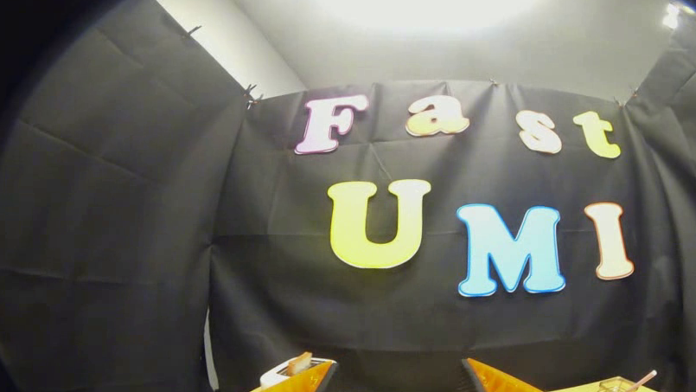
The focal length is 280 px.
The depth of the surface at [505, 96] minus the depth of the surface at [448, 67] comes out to -110.9 cm.
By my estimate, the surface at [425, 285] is 73.1 cm from the camera.
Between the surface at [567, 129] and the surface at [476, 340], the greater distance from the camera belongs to the surface at [567, 129].
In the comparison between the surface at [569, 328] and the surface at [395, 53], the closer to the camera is the surface at [569, 328].
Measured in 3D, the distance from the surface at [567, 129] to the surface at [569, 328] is 89.9 cm.
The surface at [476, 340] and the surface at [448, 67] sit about 241.0 cm from each other.
